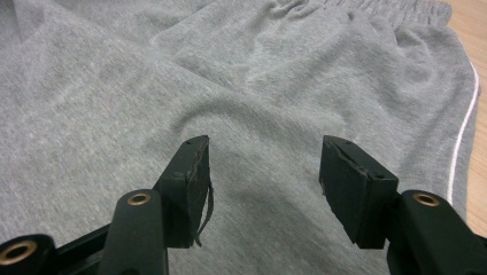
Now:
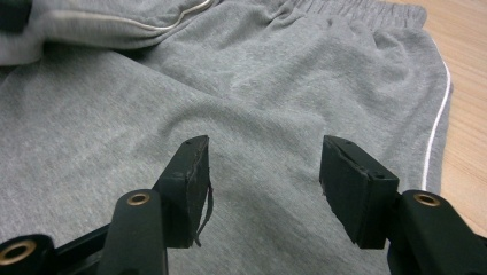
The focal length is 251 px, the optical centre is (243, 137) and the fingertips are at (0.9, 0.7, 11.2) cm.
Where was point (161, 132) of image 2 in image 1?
[173, 127]
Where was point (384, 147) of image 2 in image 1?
[405, 151]
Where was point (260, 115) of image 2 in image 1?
[278, 113]
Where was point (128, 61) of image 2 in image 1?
[138, 49]
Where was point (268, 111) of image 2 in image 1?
[285, 109]
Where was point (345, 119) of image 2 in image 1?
[365, 120]
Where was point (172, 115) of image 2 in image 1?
[186, 109]
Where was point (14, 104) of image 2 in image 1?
[15, 90]
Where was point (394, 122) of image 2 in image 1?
[417, 124]
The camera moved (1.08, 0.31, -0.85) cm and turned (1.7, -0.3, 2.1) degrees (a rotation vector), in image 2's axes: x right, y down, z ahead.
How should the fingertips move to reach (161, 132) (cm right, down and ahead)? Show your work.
Same point in image 1: (173, 127)
Lens distortion: small
Corrected for the turn = (173, 127) rotated by (-1.7, 0.3, -2.1) degrees = (174, 137)
Parallax in x = 174 - 161 = 13 px
Pixels from centre = 174 - 243 = -69 px
Depth = (focal length * move right - pixels from centre * move ahead) / parallax = (251 * 1.08 - (-69) * (-0.85)) / 13 = (271.08 - 58.65) / 13 = 212.43 / 13 = 16.3 cm
Right of the camera = (x - centre x) * depth / focal length = (161 - 243) * 16.3 / 251 = -5.3 cm
Down from the camera = (y - centre y) * depth / focal length = (132 - 137) * 16.3 / 251 = -0.3 cm
From the fingertips = (right, down, depth) - fingertips = (-5.3, -0.3, 16.3) - (0.9, 0.7, 11.2) = (-6.2, -1.0, 5.1) cm
Would the fingertips close on that exact spot? no
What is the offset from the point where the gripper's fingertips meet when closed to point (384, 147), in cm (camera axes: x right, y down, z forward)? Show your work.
Same point in image 1: (405, 151)
Lens distortion: small
Corrected for the turn = (405, 151) rotated by (-1.7, 0.3, -2.1) degrees = (408, 153)
Parallax in x = 408 - 384 = 24 px
Pixels from centre = 408 - 243 = 165 px
Depth = (focal length * move right - pixels from centre * move ahead) / parallax = (251 * 1.08 - 165 * (-0.85)) / 24 = (271.08 - (-140.25)) / 24 = 411.33 / 24 = 17.1 cm
Right of the camera = (x - centre x) * depth / focal length = (384 - 243) * 17.1 / 251 = 9.6 cm
Down from the camera = (y - centre y) * depth / focal length = (147 - 137) * 17.1 / 251 = 0.7 cm
From the fingertips = (right, down, depth) - fingertips = (9.6, 0.7, 17.1) - (0.9, 0.7, 11.2) = (8.7, 0.0, 5.9) cm
Would the fingertips close on that exact spot? no
